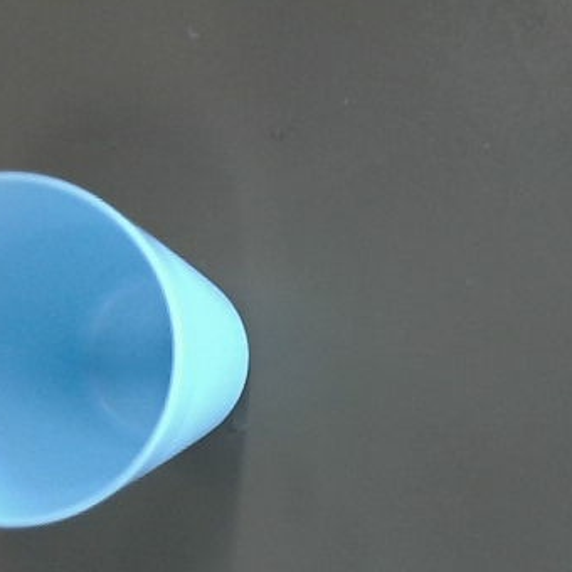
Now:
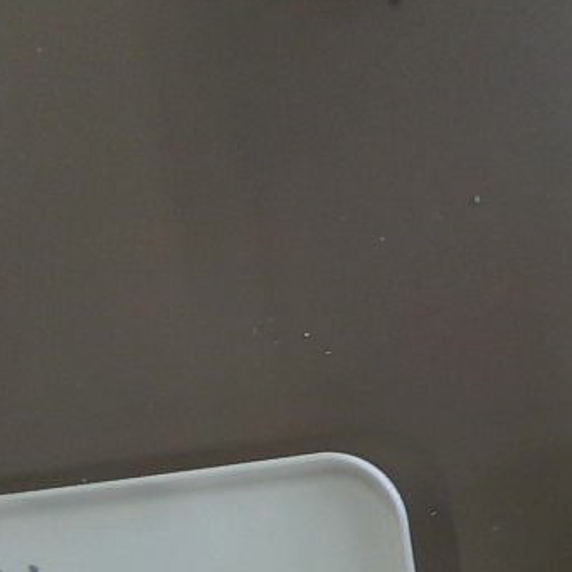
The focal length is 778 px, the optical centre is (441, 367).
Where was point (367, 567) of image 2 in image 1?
out of view
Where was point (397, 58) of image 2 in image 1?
out of view
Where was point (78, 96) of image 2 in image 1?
out of view
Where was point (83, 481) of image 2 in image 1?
out of view
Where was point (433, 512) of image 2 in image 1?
out of view
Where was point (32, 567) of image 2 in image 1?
out of view
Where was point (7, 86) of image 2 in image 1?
out of view
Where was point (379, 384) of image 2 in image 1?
out of view
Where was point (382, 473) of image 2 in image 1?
out of view
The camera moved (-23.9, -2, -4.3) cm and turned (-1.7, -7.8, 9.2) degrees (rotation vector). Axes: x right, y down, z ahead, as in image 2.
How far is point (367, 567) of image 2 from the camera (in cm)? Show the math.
Same point in image 1: out of view, so can't triangulate
Estimated depth ≈ 34.5 cm
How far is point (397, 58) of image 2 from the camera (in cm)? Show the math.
Same point in image 1: out of view, so can't triangulate
Estimated depth ≈ 33.7 cm
